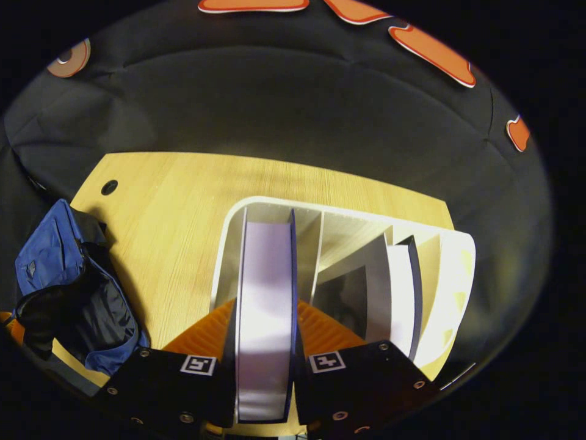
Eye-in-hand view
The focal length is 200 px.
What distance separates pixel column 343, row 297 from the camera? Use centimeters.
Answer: 15.8cm.
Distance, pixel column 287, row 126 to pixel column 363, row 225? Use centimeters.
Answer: 25.4cm.
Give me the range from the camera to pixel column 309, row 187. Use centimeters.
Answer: 44.2cm.
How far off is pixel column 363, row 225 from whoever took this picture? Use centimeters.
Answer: 19.5cm.
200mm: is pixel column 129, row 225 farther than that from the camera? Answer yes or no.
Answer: Yes.
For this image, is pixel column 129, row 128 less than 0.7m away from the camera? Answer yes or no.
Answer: Yes.
